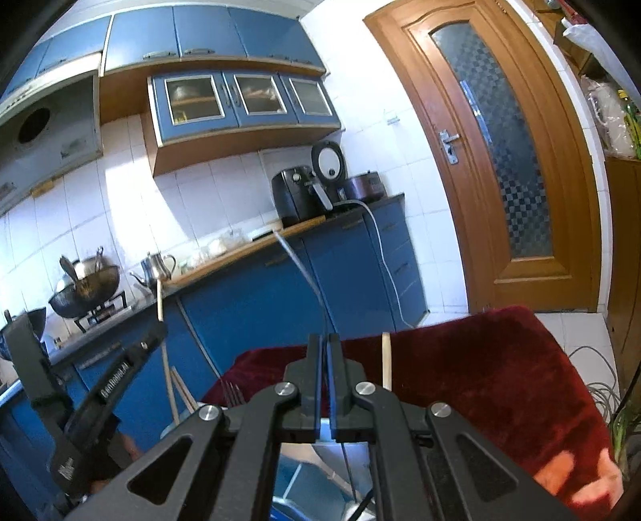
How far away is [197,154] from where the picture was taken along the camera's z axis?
0.950m

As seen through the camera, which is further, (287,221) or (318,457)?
(287,221)

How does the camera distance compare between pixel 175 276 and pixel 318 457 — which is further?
pixel 175 276

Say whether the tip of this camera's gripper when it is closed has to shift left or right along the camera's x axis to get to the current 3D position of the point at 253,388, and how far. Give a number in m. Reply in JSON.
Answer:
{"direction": "left", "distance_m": 0.118}

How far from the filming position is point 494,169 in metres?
0.881

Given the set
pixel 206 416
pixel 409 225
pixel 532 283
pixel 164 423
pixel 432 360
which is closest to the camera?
pixel 206 416

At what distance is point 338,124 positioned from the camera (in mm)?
1322

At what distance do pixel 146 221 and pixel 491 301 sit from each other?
5.999ft

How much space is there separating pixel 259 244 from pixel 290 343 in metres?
0.348

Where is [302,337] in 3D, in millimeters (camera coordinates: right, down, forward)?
(-66, 210, 851)

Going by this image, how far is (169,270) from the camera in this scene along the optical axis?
2.991 feet

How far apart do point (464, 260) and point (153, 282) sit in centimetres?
153.2

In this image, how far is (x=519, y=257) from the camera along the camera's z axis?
96.1 centimetres

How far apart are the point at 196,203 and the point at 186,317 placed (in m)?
0.721

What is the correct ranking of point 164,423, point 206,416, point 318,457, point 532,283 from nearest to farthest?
point 206,416 < point 318,457 < point 164,423 < point 532,283

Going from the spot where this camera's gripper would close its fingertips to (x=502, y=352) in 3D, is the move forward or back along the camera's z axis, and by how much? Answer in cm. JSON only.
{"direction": "forward", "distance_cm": 11.6}

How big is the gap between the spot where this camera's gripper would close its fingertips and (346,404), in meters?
0.055

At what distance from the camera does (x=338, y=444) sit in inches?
5.55

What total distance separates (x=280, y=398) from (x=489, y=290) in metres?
1.427

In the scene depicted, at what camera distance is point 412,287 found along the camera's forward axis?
4.546 feet

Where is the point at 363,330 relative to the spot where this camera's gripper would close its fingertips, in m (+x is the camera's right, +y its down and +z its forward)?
(0.190, 0.198, 0.946)

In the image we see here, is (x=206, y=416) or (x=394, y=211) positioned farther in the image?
(x=394, y=211)

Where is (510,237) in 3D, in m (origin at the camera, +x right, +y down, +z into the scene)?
(0.959, -0.204, 0.961)

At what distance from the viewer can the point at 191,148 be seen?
0.851m

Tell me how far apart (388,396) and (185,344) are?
66.4cm

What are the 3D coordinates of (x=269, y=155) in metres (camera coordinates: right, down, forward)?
(-0.313, -0.749, 1.344)

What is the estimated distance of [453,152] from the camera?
0.985 metres
